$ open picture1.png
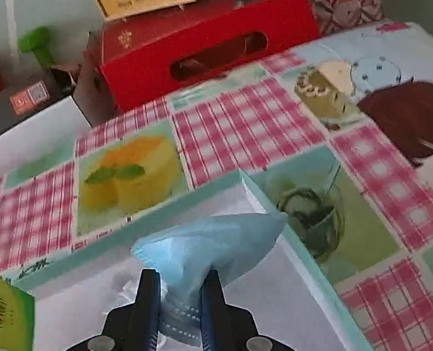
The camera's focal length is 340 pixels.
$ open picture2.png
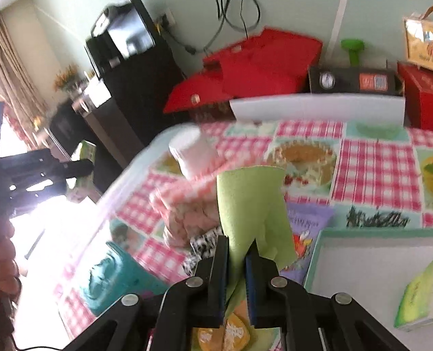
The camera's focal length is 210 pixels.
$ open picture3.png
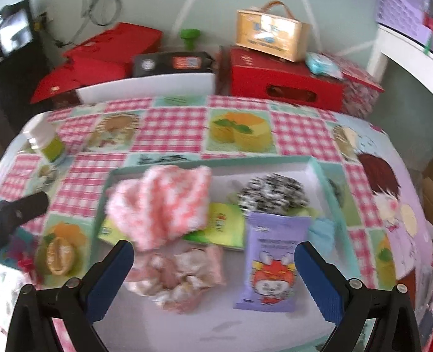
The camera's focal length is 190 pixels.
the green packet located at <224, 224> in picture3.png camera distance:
185 mm
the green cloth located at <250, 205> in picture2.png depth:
109 mm
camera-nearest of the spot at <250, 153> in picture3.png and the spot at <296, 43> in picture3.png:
the spot at <250, 153> in picture3.png
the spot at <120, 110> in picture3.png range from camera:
363 mm
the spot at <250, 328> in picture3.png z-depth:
145 mm
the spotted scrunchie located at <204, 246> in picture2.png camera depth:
206 mm
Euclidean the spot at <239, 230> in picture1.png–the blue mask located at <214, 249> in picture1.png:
12 mm
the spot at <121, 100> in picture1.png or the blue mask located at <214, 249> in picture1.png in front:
the blue mask located at <214, 249> in picture1.png
